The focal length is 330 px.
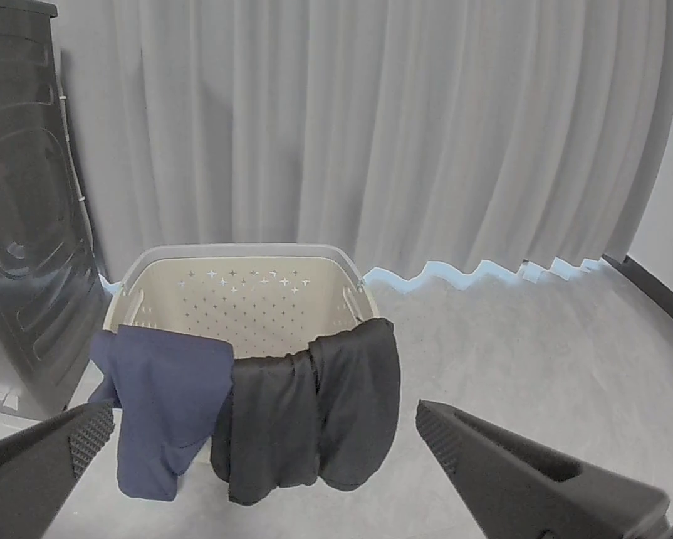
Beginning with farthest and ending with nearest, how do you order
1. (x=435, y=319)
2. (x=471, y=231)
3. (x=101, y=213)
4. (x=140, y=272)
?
(x=471, y=231) → (x=435, y=319) → (x=101, y=213) → (x=140, y=272)

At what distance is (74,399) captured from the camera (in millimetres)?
579

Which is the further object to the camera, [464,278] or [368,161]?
[464,278]

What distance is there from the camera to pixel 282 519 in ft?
1.65

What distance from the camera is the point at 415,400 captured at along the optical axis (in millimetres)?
775

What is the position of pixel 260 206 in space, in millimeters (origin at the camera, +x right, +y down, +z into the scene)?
(-216, -181, 916)

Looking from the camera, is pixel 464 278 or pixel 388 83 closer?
pixel 388 83

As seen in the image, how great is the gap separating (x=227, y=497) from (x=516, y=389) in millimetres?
741

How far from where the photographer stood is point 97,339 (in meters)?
0.35

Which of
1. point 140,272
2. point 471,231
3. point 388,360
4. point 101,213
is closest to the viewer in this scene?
point 388,360

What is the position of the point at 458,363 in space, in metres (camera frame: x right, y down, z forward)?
(0.337, 0.255, 0.890)

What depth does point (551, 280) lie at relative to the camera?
1330 mm

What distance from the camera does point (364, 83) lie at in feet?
2.64

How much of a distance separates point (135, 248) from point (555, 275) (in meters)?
1.68

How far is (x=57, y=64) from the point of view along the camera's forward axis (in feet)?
1.68

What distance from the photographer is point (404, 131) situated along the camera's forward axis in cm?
89.7

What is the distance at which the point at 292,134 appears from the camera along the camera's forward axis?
82.7 cm

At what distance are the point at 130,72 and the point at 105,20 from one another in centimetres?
16.0

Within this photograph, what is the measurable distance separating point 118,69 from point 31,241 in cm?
53.8

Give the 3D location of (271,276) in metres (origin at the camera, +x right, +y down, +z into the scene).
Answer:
(-0.123, 0.014, 0.622)

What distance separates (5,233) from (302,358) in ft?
1.74

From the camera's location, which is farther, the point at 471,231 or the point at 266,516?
the point at 471,231

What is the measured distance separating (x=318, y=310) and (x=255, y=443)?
0.31 meters
